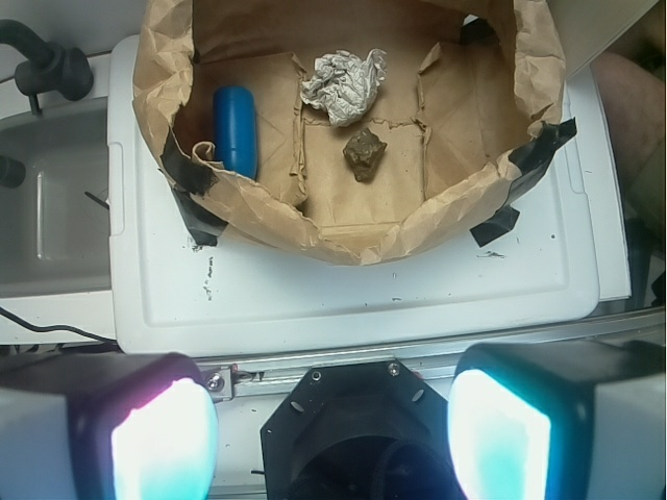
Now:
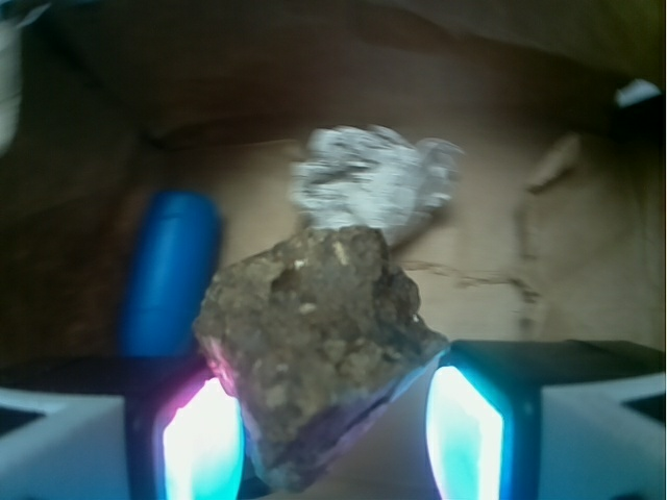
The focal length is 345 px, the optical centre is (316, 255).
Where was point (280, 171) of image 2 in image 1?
[283, 72]
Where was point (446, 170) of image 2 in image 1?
[380, 64]
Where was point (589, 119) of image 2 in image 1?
[449, 33]
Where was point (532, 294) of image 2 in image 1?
[423, 126]
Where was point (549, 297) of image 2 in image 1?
[431, 127]
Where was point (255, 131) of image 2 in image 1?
[263, 48]
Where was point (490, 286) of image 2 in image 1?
[403, 125]
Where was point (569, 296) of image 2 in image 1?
[441, 126]
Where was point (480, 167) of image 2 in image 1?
[394, 63]
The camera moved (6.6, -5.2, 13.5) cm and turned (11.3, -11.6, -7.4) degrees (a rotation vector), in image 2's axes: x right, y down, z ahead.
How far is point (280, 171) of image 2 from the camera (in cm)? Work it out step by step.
Match in image 1: (283, 72)
Lens distortion: small
Without the rotation = (283, 72) rotated by (-11.3, 11.6, 7.4) degrees = (371, 153)
Parallax in x = 371 − 280 = 91 px
Pixels from centre = 371 − 316 = 55 px
Depth = (focal length × move right − pixels from centre × move ahead) / parallax = (345 × 6.6 − 55 × 13.5) / 91 = (2277 − 742.5) / 91 = 1534.5 / 91 = 16.9 cm
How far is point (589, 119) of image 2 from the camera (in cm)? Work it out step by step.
Match in image 1: (449, 33)
Lens distortion: too large to triangulate
Estimated depth ≈ 14.4 cm
